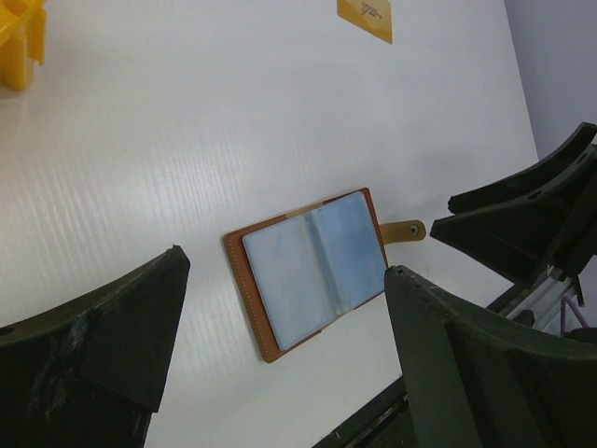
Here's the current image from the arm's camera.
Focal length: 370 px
Were the photo reflected across its horizontal midline, where would the yellow bin at pixel (21,16) end up, right or left?
Options: left | right
Answer:
left
Were the pocketed tan-gold card at pixel (369,14) moved across to the gripper's other side, would it appear left of the gripper in the image?
Options: no | yes
Answer:
yes
